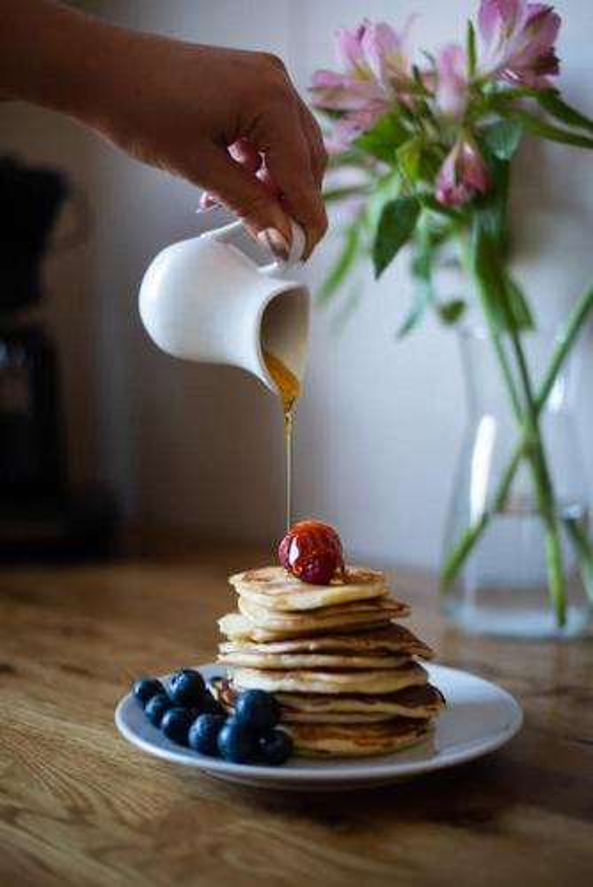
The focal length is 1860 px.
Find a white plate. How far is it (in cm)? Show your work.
Location: (439, 751)
Edge pixels: (134, 744), (521, 722)
Apparent span = √((521 - 134)² + (744 - 722)²) = 388 px
Actual span ≈ 18.7 cm
Distance = focal length · actual span / apparent span = 1860 · 18.7 / 388 = 89.6 cm
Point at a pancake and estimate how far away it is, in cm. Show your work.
Location: (345, 705)
Edge pixels: (219, 701), (444, 705)
Apparent span = √((444 - 219)² + (705 - 701)²) = 225 px
Actual span ≈ 10.8 cm
Distance = focal length · actual span / apparent span = 1860 · 10.8 / 225 = 89.3 cm
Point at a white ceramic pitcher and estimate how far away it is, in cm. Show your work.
Location: (226, 304)
Edge pixels: (142, 279), (308, 330)
Apparent span = √((308 - 142)² + (330 - 279)²) = 174 px
Actual span ≈ 8.9 cm
Distance = focal length · actual span / apparent span = 1860 · 8.9 / 174 = 95.1 cm
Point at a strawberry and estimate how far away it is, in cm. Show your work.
Location: (313, 552)
Edge pixels: (290, 531), (343, 575)
Apparent span = √((343 - 290)² + (575 - 531)²) = 69 px
Actual span ≈ 3.5 cm
Distance = focal length · actual span / apparent span = 1860 · 3.5 / 69 = 94.3 cm
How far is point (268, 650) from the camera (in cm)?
90.5
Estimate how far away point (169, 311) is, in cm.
95.7
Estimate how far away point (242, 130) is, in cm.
97.0
